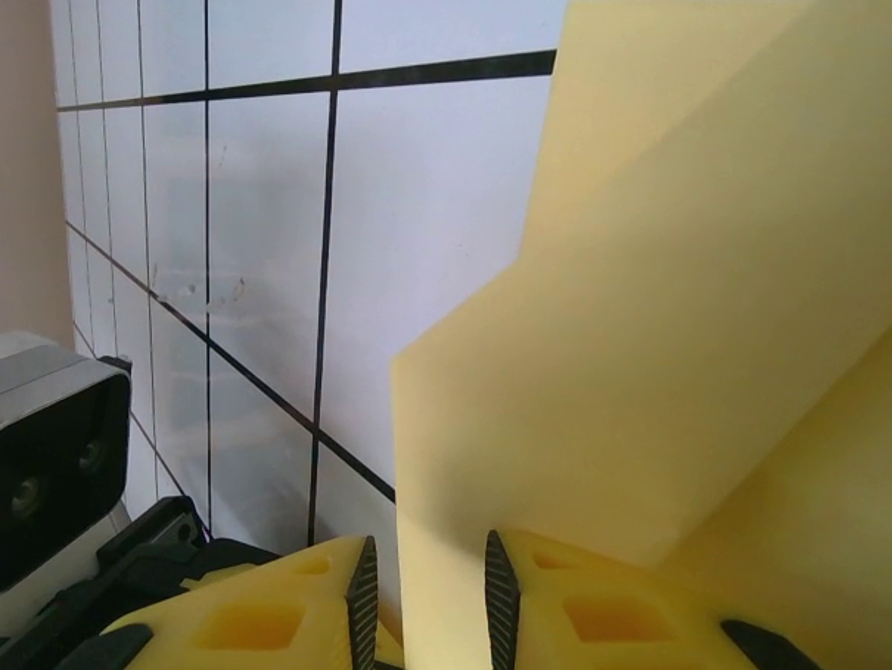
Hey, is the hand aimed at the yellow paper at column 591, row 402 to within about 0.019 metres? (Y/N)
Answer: N
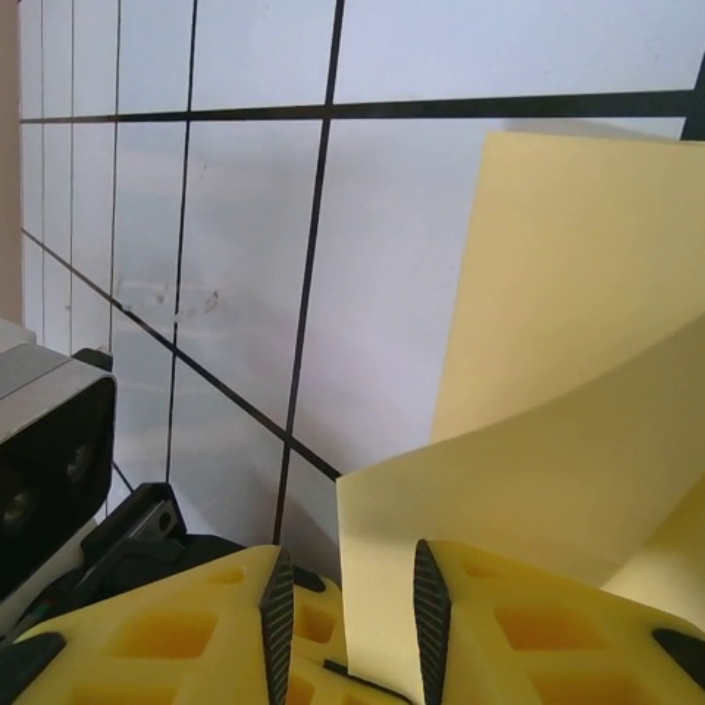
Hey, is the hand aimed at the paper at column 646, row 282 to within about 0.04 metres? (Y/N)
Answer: N
